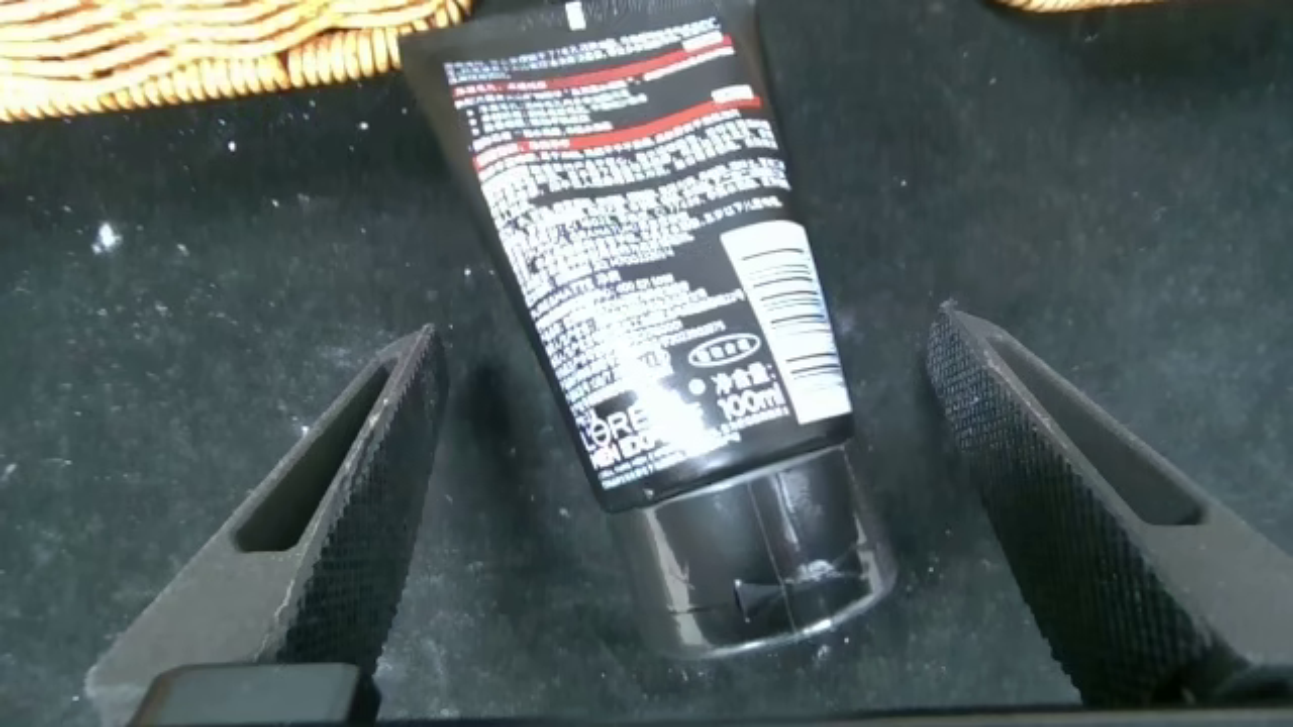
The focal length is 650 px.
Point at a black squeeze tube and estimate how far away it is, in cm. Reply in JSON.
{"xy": [647, 263], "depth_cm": 11.3}
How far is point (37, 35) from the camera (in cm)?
10.7
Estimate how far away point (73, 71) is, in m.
0.118
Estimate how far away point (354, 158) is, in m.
0.139
